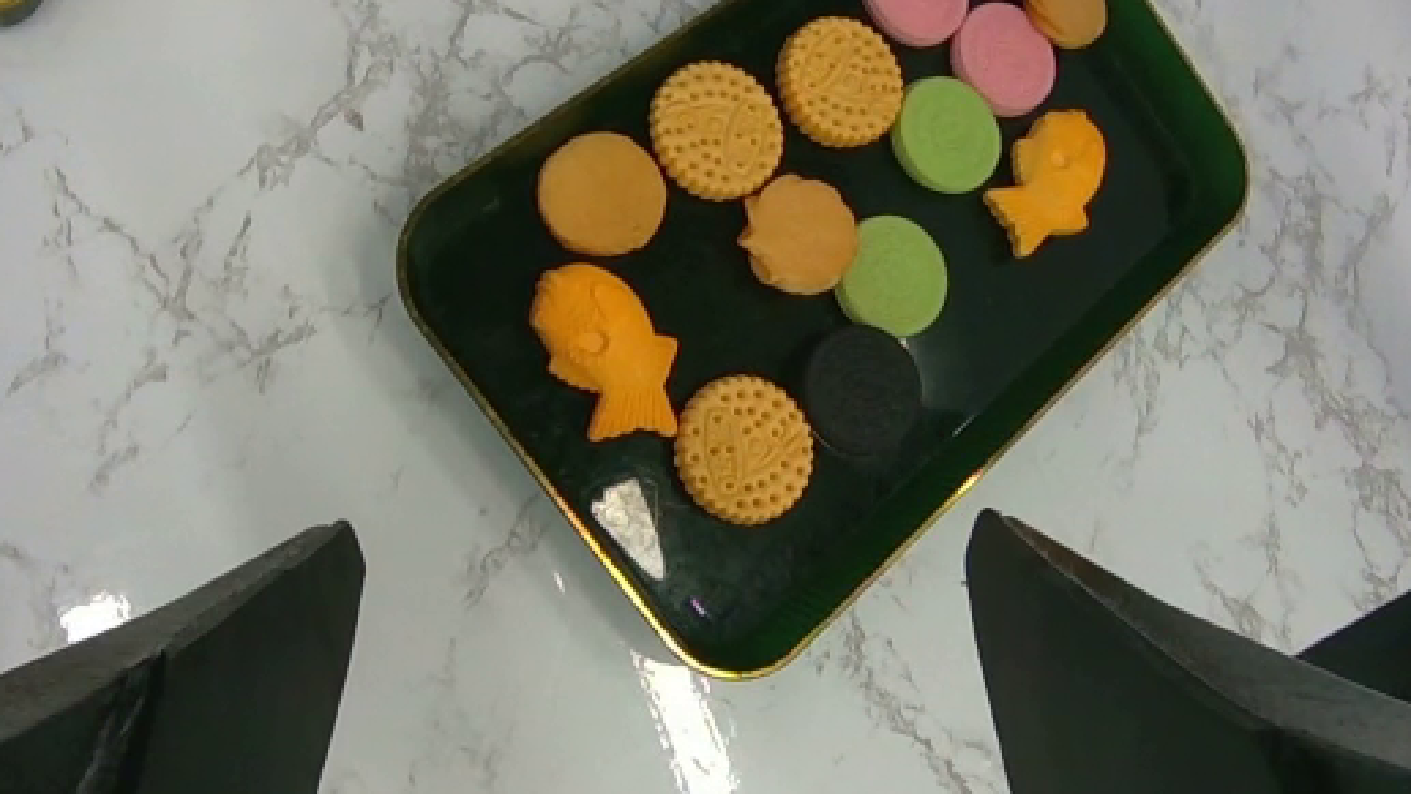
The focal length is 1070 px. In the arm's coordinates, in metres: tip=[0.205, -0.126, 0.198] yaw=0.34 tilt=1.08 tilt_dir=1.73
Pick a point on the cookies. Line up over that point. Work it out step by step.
Cookies: at (798, 233)
Spot straight below the gripper: (470, 577)
Error right in the picture ≈ 0.103 m
Error up in the picture ≈ 0.114 m
Picture right, in the arm's axes = (cos(yaw), sin(yaw)) = (cos(0.34), sin(0.34)) = (0.943, 0.333)
Picture up, in the arm's axes = (-sin(yaw), cos(yaw)) = (-0.333, 0.943)
Move = error right * picture right + error up * picture up = 0.103 * (0.943, 0.333) + 0.114 * (-0.333, 0.943) = (0.059, 0.142) m
Goal = tip + move = (0.205, -0.126) + (0.059, 0.142) = (0.264, 0.016) m
Length of the move = sqrt(0.059^2 + 0.142^2) = 0.154 m
Lined up before moving (within 0.02 m)? 0.154 >= 0.02, so no
